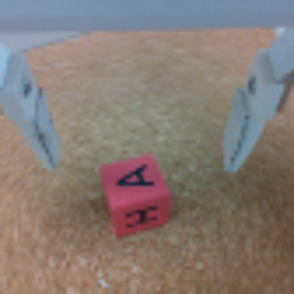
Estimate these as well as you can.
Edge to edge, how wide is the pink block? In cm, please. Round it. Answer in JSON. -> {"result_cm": 3}
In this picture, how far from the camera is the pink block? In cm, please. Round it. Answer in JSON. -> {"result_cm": 20}
